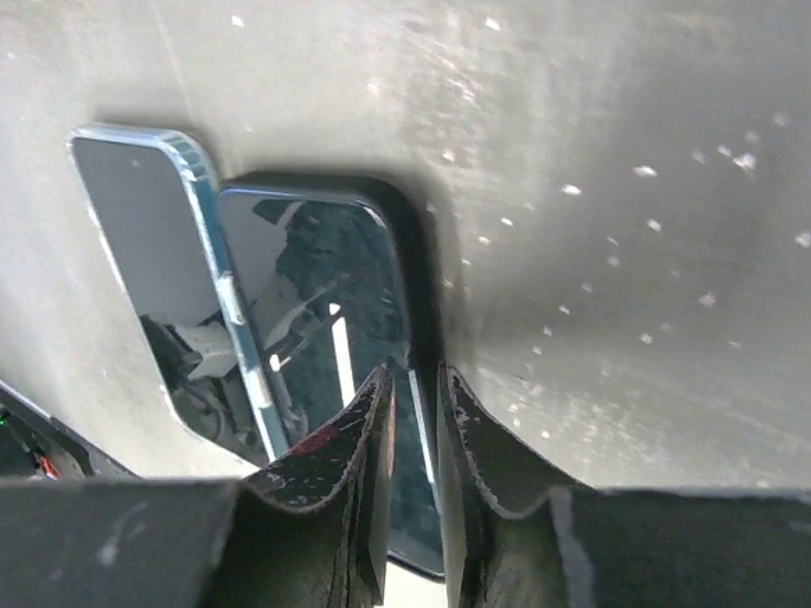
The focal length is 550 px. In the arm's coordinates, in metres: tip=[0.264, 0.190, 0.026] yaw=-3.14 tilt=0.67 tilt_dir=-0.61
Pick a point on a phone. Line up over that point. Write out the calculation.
Phone: pixel (148, 178)
Going straight down, the gripper lands at: (429, 365)
Offset right in the picture: about -0.110 m
Offset up in the picture: about 0.035 m
Picture right, in the arm's axes = (cos(yaw), sin(yaw)) = (cos(-3.14), sin(-3.14)) = (-1.000, -0.002)
Picture up, in the arm's axes = (-sin(yaw), cos(yaw)) = (0.002, -1.000)
Move = offset right * picture right + offset up * picture up = -0.110 * (-1.000, -0.002) + 0.035 * (0.002, -1.000) = (0.110, -0.035) m
Target = tip + move = (0.264, 0.190) + (0.110, -0.035) = (0.374, 0.155) m
Length of the move = sqrt(0.110^2 + (-0.035)^2) = 0.115 m
Already lined up (within 0.02 m)? 0.115 >= 0.02, so no
